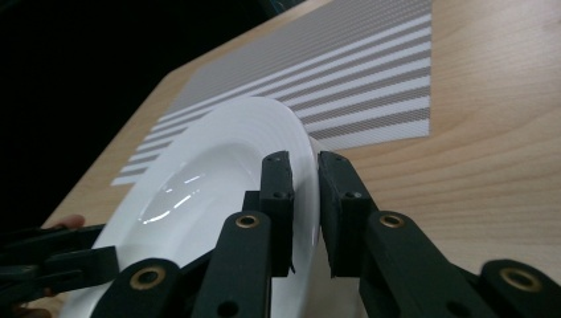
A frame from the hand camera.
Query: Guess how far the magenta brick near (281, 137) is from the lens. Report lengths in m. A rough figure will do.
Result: This image doesn't seem to have a magenta brick in it.
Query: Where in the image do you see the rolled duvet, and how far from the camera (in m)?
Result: I can't tell, because I don't see any rolled duvet.
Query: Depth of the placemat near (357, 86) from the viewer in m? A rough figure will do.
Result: It's 0.25 m away.
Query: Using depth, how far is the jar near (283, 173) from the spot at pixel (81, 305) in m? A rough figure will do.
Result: This photo doesn't show any jar.
